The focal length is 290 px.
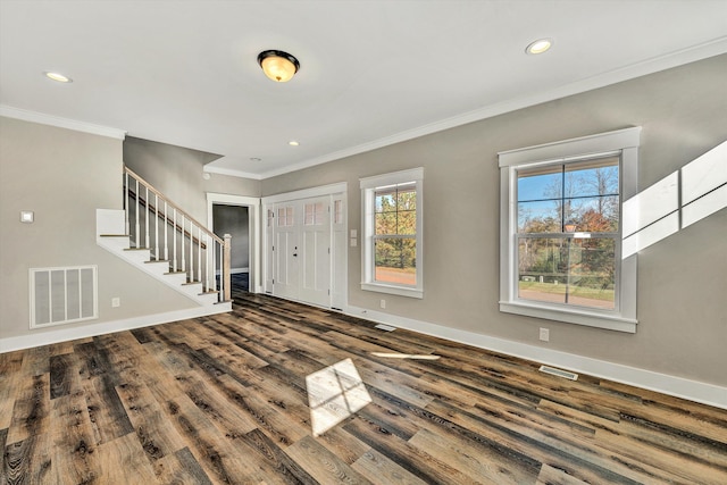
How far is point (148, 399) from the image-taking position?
89.4 inches

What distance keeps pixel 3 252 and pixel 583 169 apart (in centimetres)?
611

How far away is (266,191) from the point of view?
20.8ft

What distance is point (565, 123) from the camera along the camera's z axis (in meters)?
2.79

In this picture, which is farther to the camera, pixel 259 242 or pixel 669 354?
pixel 259 242

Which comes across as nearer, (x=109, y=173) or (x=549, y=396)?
(x=549, y=396)

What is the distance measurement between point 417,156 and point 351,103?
1162 millimetres

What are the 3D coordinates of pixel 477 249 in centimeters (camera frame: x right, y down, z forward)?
(129, 8, 333)

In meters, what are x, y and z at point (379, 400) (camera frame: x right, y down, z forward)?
(0.13, 1.22, 2.28)

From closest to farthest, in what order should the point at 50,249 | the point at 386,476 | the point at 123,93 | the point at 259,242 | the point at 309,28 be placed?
the point at 386,476 → the point at 309,28 → the point at 123,93 → the point at 50,249 → the point at 259,242

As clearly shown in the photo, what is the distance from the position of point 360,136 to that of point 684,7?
10.0 ft

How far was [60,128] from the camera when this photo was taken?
354cm

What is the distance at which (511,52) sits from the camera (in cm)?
227

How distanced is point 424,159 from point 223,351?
3295 millimetres

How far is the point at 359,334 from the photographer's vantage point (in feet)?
12.5

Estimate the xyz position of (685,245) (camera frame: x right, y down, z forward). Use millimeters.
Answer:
(2513, 27, 2295)

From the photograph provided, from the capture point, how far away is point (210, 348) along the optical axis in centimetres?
333

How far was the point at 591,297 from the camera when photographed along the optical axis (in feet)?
9.02

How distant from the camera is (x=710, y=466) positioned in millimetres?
1623

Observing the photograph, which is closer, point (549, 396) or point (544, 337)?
point (549, 396)

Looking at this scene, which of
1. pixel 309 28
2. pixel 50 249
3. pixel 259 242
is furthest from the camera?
pixel 259 242

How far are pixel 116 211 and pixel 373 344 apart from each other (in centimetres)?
380

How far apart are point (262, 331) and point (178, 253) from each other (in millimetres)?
2363
